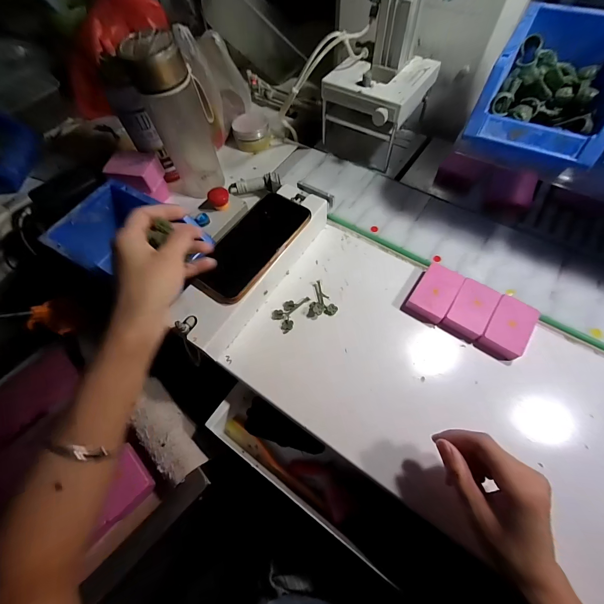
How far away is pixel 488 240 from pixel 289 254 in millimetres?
275

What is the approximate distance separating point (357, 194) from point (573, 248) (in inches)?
11.85

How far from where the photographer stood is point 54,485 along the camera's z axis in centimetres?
20.7

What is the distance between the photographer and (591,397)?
0.36m

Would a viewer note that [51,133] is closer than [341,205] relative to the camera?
No

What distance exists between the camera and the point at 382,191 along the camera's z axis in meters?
0.46

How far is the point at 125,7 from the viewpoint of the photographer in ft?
1.70

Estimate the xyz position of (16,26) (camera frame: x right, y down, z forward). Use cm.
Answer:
(-76.6, -73.9, 79.7)

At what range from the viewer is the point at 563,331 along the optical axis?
0.34m

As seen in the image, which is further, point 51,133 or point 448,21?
point 51,133

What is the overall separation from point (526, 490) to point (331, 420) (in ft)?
0.56

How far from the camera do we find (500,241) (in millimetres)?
399

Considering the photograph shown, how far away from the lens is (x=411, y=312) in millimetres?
369

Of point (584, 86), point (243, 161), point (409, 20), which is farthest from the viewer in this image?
point (243, 161)

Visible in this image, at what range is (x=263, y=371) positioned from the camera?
0.35m

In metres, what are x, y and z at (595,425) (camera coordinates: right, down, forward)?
(0.363, 0.153, 0.367)

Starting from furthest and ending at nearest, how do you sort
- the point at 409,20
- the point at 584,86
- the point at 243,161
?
the point at 243,161 → the point at 409,20 → the point at 584,86

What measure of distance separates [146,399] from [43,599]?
0.758 feet

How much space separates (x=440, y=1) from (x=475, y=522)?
1.992 feet

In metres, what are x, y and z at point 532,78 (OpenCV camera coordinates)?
(0.247, -0.240, 0.318)

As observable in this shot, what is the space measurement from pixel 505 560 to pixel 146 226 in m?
0.38

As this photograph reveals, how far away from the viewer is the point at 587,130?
28.4cm
